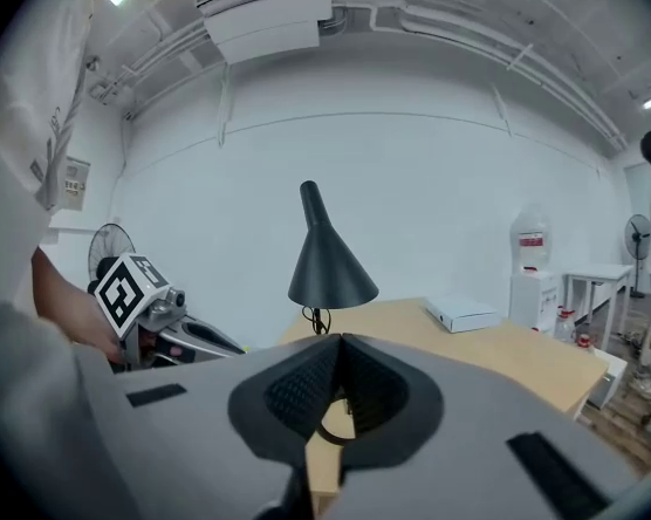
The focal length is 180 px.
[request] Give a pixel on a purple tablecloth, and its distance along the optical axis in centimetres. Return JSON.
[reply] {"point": null, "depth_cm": null}
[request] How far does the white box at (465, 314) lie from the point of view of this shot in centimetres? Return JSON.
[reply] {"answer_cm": 56.3}
